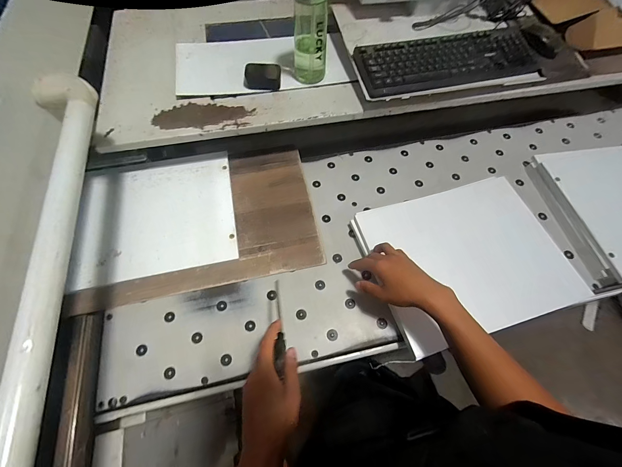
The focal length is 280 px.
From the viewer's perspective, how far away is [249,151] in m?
0.728

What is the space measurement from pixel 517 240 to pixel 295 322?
535mm

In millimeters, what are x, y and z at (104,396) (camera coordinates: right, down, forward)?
(-355, 280, 489)

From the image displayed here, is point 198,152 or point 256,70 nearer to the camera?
point 256,70

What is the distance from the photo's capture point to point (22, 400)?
10.55 inches

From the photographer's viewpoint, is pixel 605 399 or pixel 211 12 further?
pixel 605 399

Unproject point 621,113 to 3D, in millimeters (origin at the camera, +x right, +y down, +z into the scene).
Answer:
(877, -338, 801)

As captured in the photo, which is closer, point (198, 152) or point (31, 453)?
point (31, 453)

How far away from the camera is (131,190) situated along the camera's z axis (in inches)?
25.65

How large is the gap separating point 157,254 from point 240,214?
0.624 ft

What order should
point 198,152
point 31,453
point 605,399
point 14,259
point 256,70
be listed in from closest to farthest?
point 31,453 → point 14,259 → point 256,70 → point 198,152 → point 605,399

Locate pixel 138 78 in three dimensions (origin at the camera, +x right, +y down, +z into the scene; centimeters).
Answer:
(-39.5, -35.6, 65.0)

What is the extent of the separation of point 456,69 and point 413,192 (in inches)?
11.32

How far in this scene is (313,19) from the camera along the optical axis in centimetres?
57.4

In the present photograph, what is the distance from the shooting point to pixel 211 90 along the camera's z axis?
2.137ft

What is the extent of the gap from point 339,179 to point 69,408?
68.9 centimetres

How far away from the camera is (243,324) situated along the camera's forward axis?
21.44 inches

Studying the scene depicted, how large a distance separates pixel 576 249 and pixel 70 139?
0.953m

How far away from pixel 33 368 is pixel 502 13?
112.5 centimetres

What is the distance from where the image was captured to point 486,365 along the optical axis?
0.385 m

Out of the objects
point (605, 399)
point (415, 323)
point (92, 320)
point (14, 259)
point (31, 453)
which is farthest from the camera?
point (605, 399)

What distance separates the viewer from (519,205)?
62.5 centimetres

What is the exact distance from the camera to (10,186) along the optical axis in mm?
374
